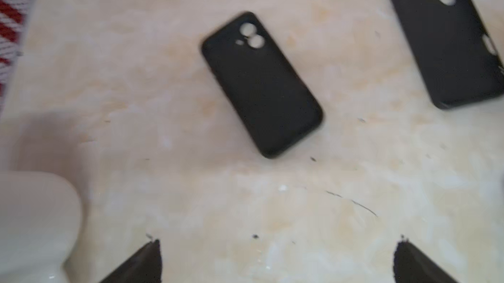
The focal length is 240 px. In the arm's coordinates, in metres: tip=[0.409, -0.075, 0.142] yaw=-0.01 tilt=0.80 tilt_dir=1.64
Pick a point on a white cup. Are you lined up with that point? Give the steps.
White cup: at (2, 219)
Spot straight below the gripper: (287, 230)
Offset right in the image ≈ -0.200 m
Offset up in the image ≈ 0.013 m
Image right, in the arm's axes = (cos(yaw), sin(yaw)) = (cos(-0.01), sin(-0.01)) = (1.000, -0.010)
Image up, in the arm's axes = (-sin(yaw), cos(yaw)) = (0.010, 1.000)
Move = offset right × image right + offset up × image up = -0.200 × (1.000, -0.010) + 0.013 × (0.010, 1.000) = (-0.200, 0.015) m
New position = tip + move = (0.409, -0.075) + (-0.200, 0.015) = (0.209, -0.060) m
Distance to move = √((-0.200)² + 0.015²) = 0.201 m
Lined up (within 0.02 m)? 0.201 ≥ 0.02, so no
